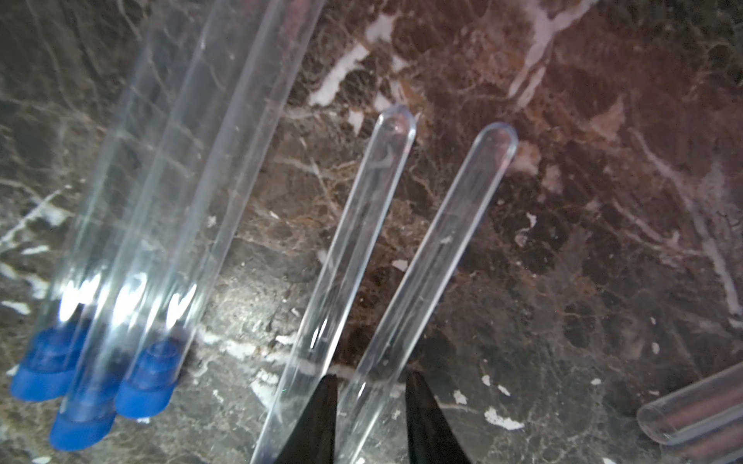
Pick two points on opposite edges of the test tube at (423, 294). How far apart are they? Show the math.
Actual span: about 1.6 cm
Edges: (401, 282), (437, 301)
Span in pixels = sqrt((437 - 401)^2 + (301 - 282)^2) = 41 px
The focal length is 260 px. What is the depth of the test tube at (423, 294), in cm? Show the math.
Distance = focal length * actual span / span in pixels = 260 * 1.6 / 41 = 10.1 cm
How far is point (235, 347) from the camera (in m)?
0.100
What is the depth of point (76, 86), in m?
0.085
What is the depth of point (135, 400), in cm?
8.5
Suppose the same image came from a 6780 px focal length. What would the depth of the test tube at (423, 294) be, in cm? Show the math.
Distance = focal length * actual span / span in pixels = 6780 * 1.6 / 41 = 264.6 cm
